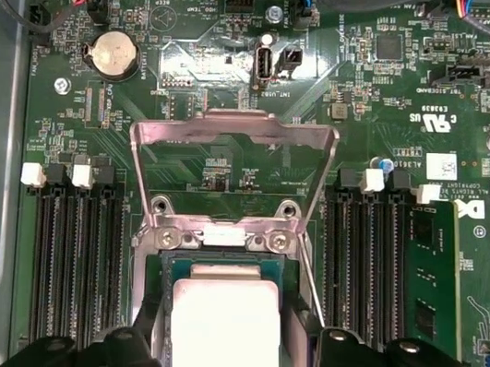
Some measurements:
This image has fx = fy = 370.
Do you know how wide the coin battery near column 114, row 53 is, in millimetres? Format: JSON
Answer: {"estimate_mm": 22}
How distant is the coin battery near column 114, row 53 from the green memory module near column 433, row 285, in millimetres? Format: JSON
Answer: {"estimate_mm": 156}
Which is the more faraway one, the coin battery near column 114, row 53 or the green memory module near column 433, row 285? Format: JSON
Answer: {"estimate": "coin battery"}
